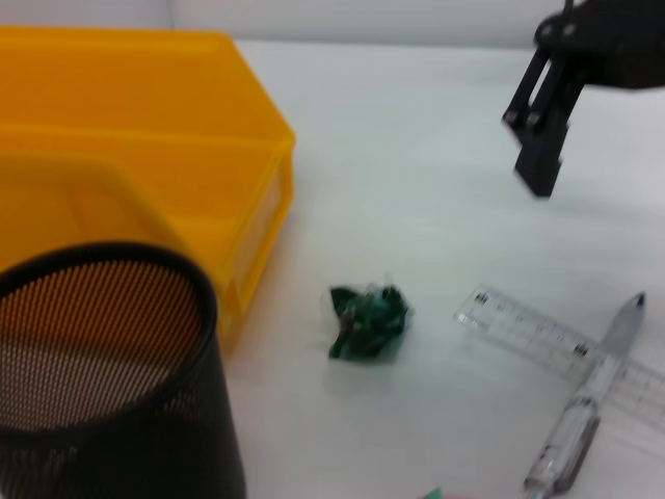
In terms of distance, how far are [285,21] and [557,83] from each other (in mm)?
484

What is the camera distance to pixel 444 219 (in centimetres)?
40.1

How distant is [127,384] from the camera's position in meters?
0.256

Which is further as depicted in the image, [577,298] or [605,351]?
[577,298]

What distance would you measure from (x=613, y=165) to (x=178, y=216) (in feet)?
0.984

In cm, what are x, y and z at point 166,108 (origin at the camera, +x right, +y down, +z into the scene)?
(-9.0, -8.2, 36.2)

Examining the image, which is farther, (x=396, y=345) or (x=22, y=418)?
(x=396, y=345)

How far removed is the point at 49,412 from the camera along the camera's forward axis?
0.795 feet

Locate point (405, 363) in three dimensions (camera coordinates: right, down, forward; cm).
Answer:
(3.9, 5.4, 30.8)

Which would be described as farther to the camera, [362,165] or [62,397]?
[362,165]

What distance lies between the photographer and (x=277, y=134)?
0.364 meters

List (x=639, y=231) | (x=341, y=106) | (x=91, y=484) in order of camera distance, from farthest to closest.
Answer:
(x=341, y=106), (x=639, y=231), (x=91, y=484)

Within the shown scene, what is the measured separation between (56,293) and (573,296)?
255 mm

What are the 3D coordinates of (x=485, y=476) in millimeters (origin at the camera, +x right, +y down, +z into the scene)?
(65, 91, 258)

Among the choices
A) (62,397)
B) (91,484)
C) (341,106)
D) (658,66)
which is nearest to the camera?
(91,484)

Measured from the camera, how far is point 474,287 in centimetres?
35.0

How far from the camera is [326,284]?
356mm

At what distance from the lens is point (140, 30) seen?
343mm

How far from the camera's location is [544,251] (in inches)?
14.68

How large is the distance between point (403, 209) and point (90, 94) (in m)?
0.201

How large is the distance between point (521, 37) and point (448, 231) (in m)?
0.339

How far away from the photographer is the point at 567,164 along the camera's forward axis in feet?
1.473

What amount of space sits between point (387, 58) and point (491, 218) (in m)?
0.276
